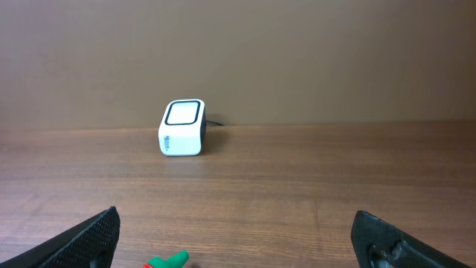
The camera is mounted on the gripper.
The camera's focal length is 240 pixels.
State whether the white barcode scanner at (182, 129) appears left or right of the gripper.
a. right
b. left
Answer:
b.
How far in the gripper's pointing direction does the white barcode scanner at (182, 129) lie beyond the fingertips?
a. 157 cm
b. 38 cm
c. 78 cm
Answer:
b.
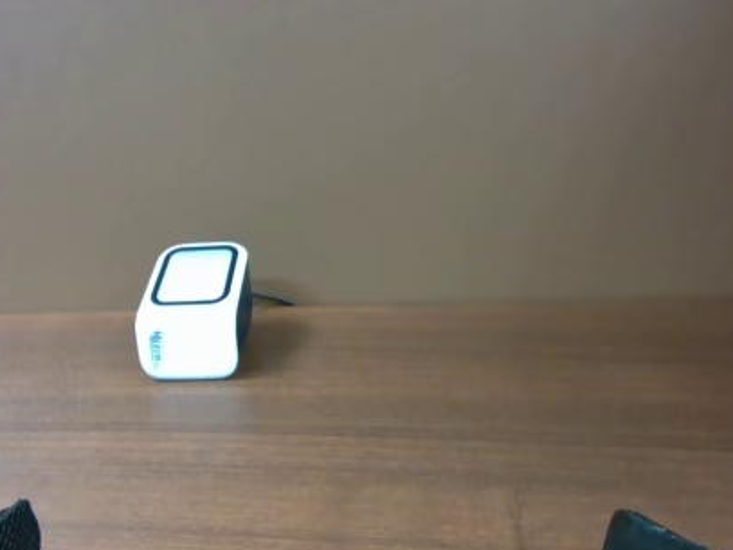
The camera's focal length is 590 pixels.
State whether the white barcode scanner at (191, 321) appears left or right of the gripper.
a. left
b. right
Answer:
a.
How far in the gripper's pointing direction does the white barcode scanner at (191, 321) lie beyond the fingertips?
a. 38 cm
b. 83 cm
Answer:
a.
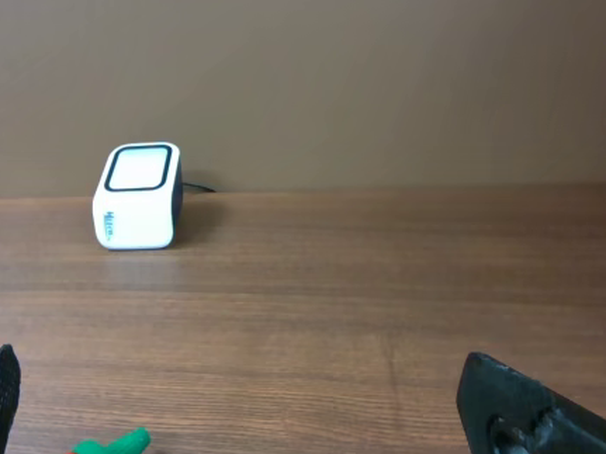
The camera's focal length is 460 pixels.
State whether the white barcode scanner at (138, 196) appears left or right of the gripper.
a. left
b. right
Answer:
a.
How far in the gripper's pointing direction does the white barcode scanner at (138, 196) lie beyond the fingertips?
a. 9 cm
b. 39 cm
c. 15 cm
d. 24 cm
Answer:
b.
